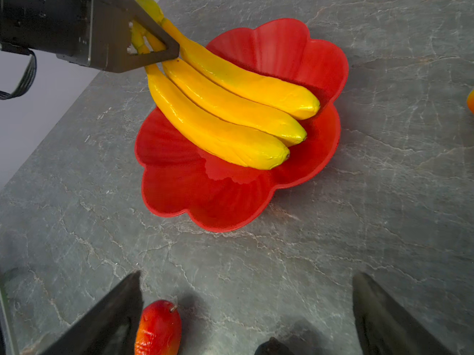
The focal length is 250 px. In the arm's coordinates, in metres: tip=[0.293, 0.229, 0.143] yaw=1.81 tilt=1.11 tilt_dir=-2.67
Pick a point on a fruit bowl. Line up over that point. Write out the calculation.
Fruit bowl: at (224, 193)
Spot straight below the gripper: (311, 304)
Error right in the picture ≈ -0.077 m
Error up in the picture ≈ 0.101 m
Picture right, in the arm's axes = (cos(yaw), sin(yaw)) = (cos(1.81), sin(1.81)) = (-0.237, 0.972)
Picture up, in the arm's axes = (-sin(yaw), cos(yaw)) = (-0.972, -0.237)
Move = error right × picture right + error up × picture up = -0.077 × (-0.237, 0.972) + 0.101 × (-0.972, -0.237) = (-0.080, -0.099) m
New position = tip + move = (0.293, 0.229) + (-0.080, -0.099) = (0.213, 0.130) m
Length of the move = √((-0.080)² + (-0.099)²) = 0.127 m
Lined up to begin with (within 0.02 m)? 0.127 ≥ 0.02, so no
